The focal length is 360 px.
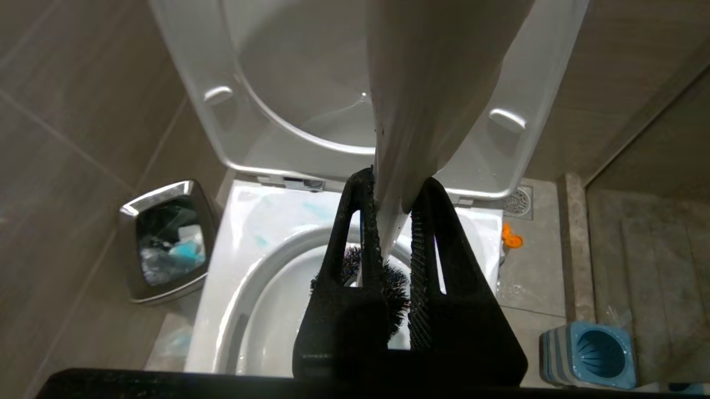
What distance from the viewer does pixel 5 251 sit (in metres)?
0.52

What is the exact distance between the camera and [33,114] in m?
0.53

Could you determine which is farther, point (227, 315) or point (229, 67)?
point (227, 315)

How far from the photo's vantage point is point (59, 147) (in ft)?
1.90

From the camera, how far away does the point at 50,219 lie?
58.3cm

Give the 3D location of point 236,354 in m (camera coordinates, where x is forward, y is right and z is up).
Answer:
(0.495, -0.168, -0.217)

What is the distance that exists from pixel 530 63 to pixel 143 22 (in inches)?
28.82

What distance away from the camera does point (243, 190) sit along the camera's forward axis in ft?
1.82

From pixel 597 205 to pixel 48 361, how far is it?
123.8 cm

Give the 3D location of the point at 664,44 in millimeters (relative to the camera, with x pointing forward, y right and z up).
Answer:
(583, 507, 255)

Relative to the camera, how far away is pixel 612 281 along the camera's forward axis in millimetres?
841

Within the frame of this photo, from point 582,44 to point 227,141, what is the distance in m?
0.61

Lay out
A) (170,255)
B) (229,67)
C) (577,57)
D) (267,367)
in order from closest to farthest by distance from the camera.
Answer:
(229,67)
(267,367)
(577,57)
(170,255)

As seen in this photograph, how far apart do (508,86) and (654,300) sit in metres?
0.80

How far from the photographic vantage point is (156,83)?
759 millimetres

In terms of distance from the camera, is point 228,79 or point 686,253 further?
point 686,253

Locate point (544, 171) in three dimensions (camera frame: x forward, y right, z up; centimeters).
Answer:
(96.2, 50.9, 7.5)

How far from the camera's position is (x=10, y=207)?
0.52 meters

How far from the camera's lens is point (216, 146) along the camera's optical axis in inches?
19.24

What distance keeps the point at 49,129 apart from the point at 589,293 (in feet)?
3.61

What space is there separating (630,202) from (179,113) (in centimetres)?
116.9

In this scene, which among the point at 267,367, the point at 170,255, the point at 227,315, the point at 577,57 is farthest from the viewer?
the point at 170,255

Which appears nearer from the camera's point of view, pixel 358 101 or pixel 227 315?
pixel 358 101
